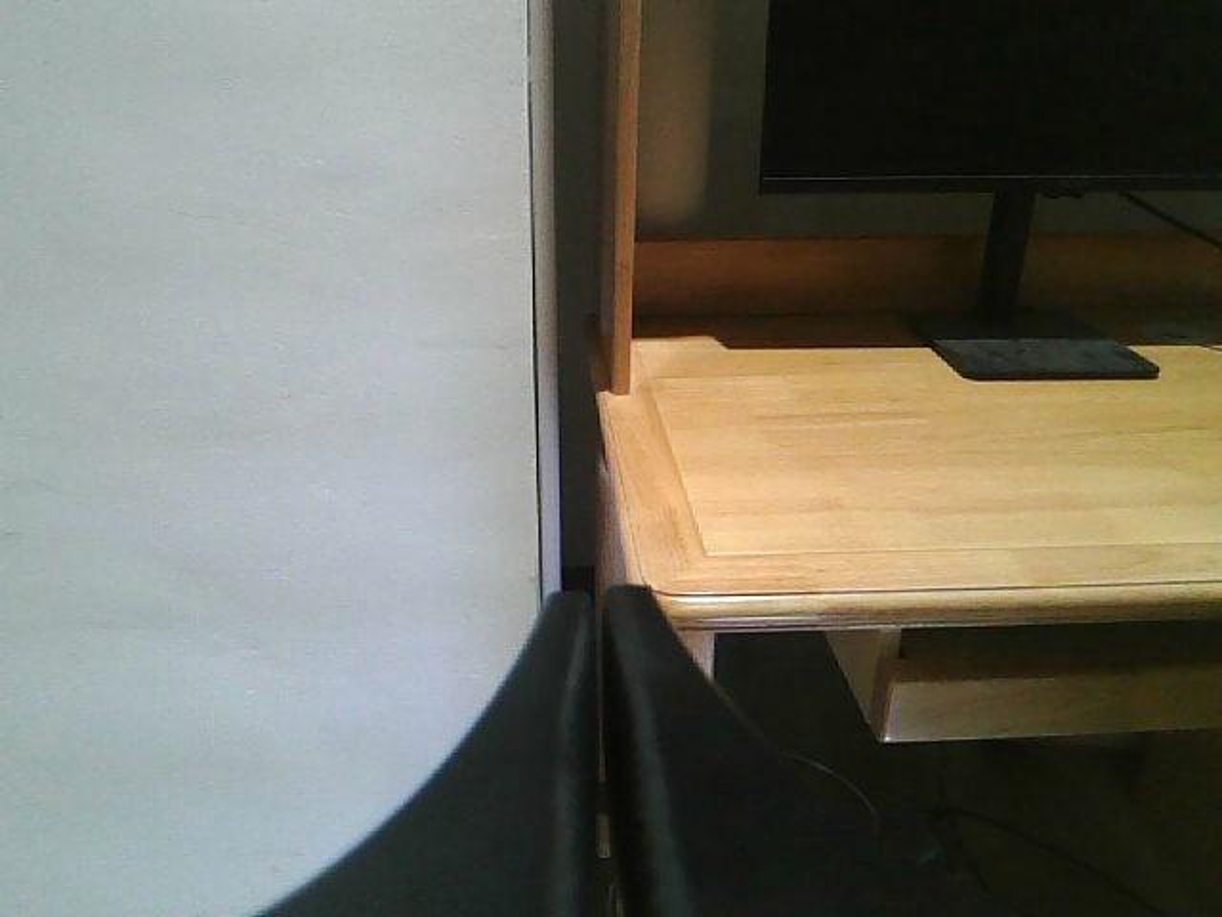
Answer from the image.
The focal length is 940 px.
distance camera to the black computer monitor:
800 mm
